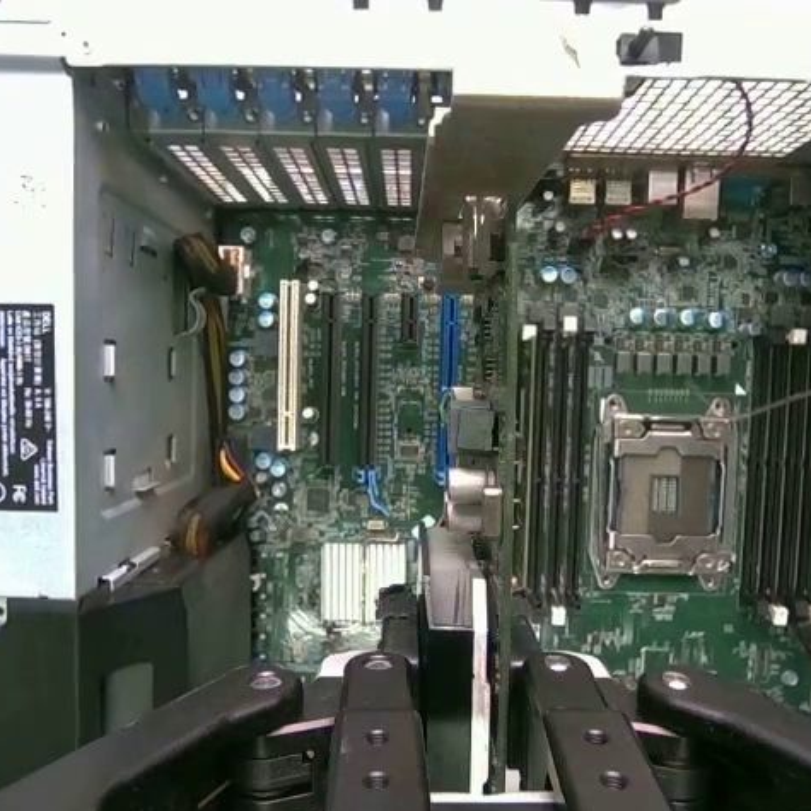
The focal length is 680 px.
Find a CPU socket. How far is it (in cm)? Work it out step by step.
Position in the image: (665, 468)
Edges: (662, 572), (665, 416)
Span in pixels = √((665 − 662)² + (572 − 416)²) = 156 px
Physical span ≈ 8.1 cm
Depth = focal length × physical span / span in pixels = 680 × 8.1 / 156 = 35.3 cm
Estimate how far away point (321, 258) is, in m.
0.345
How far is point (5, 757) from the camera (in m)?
0.212
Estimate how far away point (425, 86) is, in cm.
22.4
